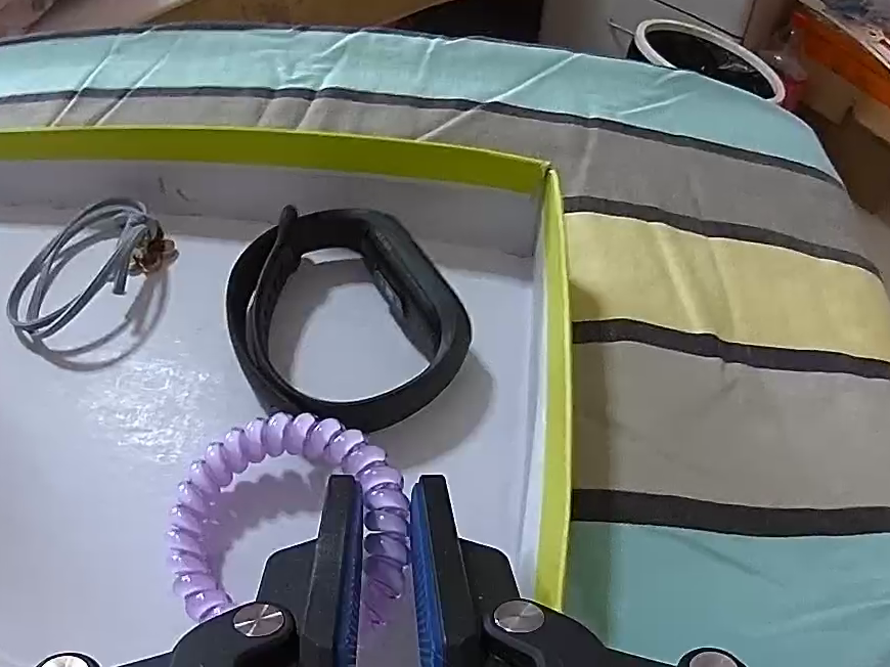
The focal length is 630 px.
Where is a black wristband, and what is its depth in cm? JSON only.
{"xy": [421, 301], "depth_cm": 15.5}
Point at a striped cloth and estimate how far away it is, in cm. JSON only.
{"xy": [756, 490], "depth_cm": 13.6}
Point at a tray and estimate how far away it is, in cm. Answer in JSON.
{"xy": [1, 536], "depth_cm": 13.0}
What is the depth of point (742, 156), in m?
0.219
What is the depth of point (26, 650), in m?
0.114
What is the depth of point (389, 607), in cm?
11.9
